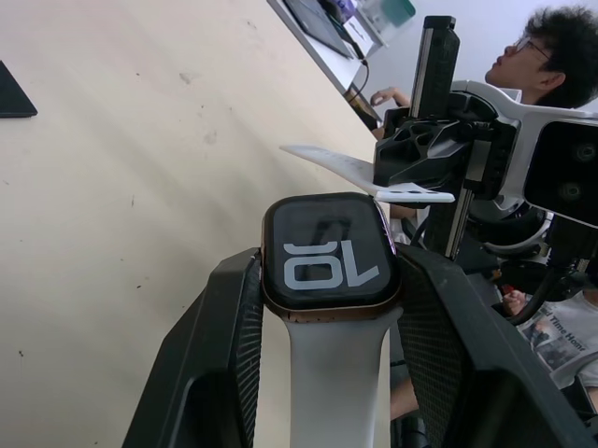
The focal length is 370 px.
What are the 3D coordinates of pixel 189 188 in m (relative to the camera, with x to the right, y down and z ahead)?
(-0.062, -0.021, 0.209)

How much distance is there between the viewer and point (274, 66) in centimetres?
43.7

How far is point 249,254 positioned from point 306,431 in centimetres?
4.8

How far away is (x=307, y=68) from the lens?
55.7cm

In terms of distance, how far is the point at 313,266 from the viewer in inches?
3.60

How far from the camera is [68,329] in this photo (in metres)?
0.12

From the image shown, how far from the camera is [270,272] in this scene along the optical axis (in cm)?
9.1

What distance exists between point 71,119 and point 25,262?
80mm

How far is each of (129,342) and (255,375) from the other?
0.274 ft

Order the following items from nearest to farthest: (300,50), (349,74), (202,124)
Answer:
(202,124), (300,50), (349,74)

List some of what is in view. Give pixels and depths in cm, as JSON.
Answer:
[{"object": "person", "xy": [561, 46], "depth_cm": 88.9}]

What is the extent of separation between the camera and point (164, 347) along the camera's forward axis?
0.06 m

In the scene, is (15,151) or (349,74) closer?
(15,151)

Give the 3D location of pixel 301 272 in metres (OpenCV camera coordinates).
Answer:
(0.001, 0.012, 0.091)

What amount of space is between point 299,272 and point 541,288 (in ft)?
0.67

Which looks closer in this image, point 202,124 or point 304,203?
point 304,203

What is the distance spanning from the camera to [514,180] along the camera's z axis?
0.16 meters

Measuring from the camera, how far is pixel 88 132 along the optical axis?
177 mm
